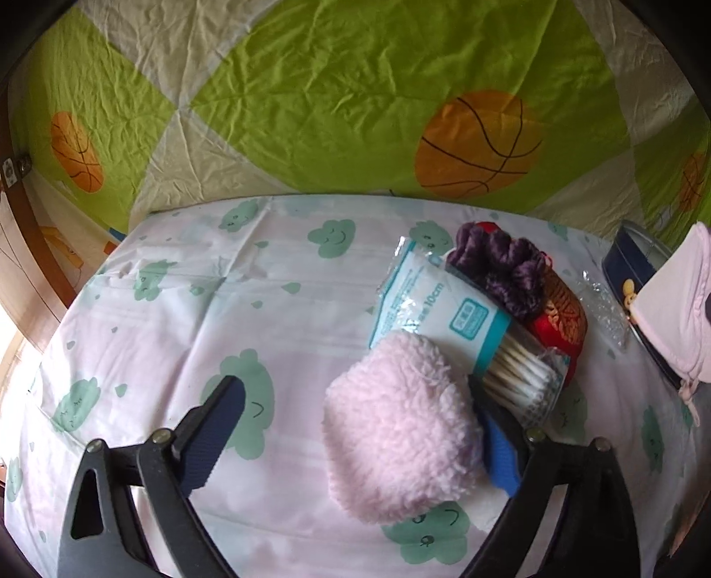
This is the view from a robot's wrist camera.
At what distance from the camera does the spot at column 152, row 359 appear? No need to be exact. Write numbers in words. Sixteen centimetres
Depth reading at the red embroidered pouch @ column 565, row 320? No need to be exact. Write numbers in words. Thirteen centimetres
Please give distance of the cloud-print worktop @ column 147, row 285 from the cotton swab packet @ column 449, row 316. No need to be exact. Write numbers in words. Twenty-six centimetres
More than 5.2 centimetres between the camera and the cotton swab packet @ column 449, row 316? Yes
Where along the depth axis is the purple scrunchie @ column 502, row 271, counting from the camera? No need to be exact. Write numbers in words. Thirteen centimetres
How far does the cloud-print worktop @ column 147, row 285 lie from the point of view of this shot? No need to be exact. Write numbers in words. Twenty-one centimetres
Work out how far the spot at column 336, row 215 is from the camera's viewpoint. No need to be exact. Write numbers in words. Twenty-nine centimetres
